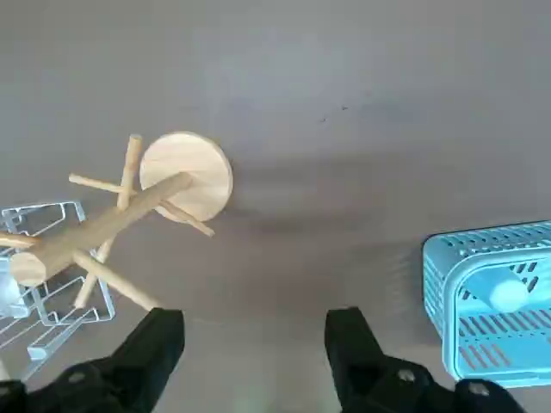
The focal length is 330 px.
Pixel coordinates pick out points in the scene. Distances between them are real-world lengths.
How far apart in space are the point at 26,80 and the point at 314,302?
591 mm

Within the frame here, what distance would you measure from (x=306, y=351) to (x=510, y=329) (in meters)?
0.345

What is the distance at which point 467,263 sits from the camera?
1.364 feet

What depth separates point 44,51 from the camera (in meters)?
0.497

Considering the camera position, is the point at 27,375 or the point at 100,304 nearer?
the point at 27,375

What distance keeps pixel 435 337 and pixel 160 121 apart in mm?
613

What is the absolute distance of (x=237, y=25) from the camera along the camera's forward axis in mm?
480

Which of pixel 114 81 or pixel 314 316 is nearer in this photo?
pixel 114 81

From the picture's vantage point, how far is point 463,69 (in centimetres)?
48.6

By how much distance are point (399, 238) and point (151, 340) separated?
51.5cm

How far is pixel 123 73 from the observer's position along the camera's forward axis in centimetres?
50.3

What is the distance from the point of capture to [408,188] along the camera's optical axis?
538mm

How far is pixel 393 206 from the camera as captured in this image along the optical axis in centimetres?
54.6

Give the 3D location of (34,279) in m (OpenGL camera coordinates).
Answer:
(-0.160, -0.046, -0.217)

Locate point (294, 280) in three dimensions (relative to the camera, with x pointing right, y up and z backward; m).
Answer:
(0.029, -0.124, -0.589)

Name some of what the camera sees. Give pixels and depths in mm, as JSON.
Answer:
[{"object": "brown tabletop", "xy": [284, 259], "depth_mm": 579}]

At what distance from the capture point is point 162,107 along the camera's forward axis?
514 mm

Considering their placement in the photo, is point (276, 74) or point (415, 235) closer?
point (276, 74)
